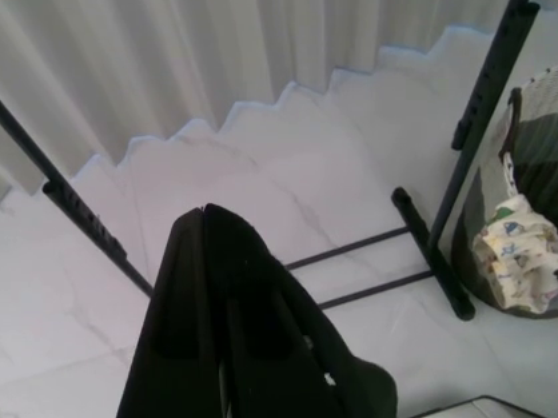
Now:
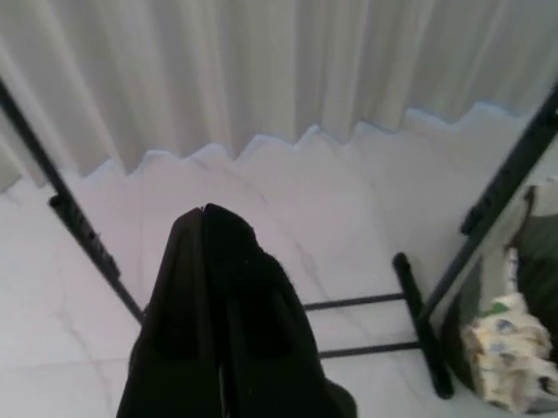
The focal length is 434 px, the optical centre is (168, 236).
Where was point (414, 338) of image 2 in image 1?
[425, 267]
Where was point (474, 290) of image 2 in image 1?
[477, 203]
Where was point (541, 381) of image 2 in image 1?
[557, 273]
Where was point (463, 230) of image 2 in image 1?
[455, 146]
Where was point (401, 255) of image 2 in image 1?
[399, 190]
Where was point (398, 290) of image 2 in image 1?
[402, 224]
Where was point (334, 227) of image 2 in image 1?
[328, 176]
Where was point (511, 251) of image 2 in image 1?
[506, 156]
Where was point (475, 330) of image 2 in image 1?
[484, 238]
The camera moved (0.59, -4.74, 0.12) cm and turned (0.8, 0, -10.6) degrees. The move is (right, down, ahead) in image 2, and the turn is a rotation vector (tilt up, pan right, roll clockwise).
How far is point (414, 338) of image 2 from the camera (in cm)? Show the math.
Same point in image 1: (425, 267)
Lens distortion: small
Corrected for the turn = (425, 267) rotated by (-0.8, 0, 10.6) degrees = (415, 320)
Parallax in y = 320 - 338 = -18 px
Pixels from centre = 320 - 236 = 84 px
Depth = (focal length * move down - pixels from centre * move ahead) / parallax = (434 * (-4.74) - 84 * 0.12) / (-18) = (-2057.16 - 10.08) / (-18) = -2067.24 / (-18) = 114.8 cm
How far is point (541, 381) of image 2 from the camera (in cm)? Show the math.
Same point in image 1: (557, 273)
Lens distortion: too large to triangulate
Estimated depth ≈ 68.2 cm
